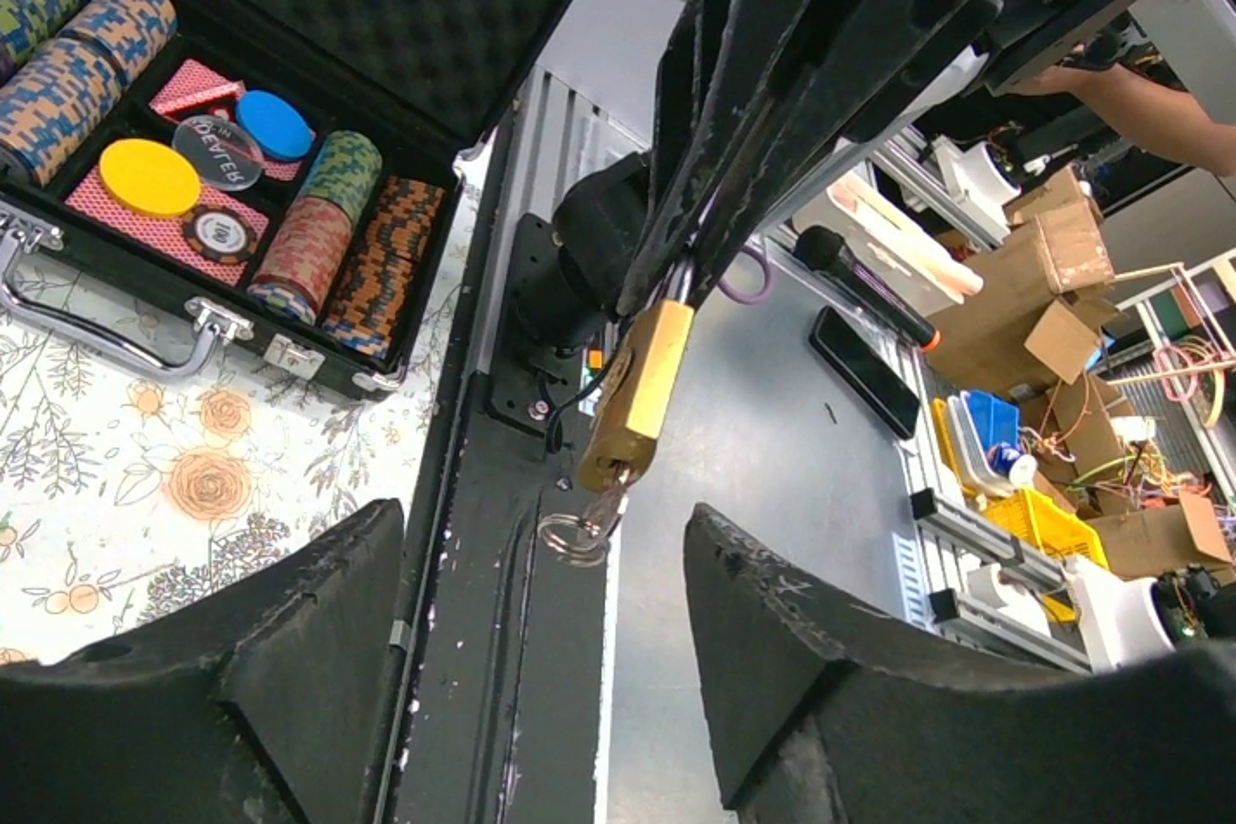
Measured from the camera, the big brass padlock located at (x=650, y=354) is 14.5 centimeters away.
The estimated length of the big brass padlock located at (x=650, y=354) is 3.9 centimeters.
